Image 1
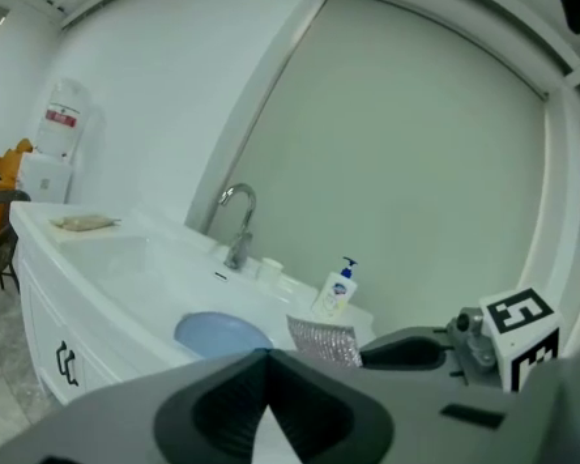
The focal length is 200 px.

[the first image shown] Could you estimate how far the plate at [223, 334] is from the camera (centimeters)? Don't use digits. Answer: Forty-six centimetres
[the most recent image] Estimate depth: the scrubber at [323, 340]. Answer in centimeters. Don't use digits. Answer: Seventeen centimetres
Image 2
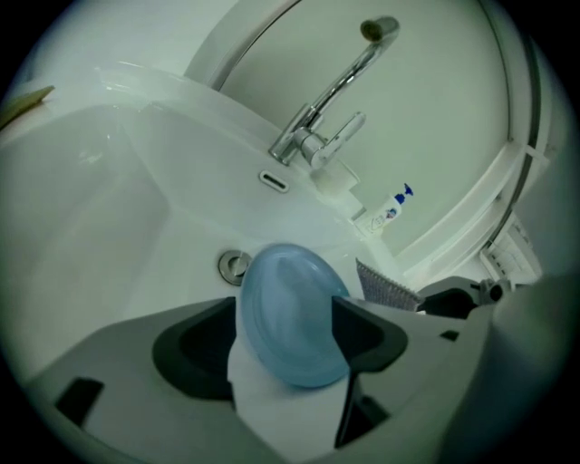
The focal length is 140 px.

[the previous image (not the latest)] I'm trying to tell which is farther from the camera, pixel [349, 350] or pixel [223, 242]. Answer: Pixel [223, 242]
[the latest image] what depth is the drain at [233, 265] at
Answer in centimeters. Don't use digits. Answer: Twenty-one centimetres
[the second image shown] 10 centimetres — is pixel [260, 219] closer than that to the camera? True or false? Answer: False
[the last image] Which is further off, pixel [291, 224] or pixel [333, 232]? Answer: Pixel [333, 232]
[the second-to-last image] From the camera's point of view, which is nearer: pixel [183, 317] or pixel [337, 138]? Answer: Pixel [183, 317]
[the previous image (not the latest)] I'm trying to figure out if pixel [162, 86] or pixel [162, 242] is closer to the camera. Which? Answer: Pixel [162, 242]
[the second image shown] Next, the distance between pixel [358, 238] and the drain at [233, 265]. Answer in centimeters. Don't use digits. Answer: Thirty-one centimetres
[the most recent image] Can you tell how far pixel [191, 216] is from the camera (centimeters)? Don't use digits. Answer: Twenty centimetres
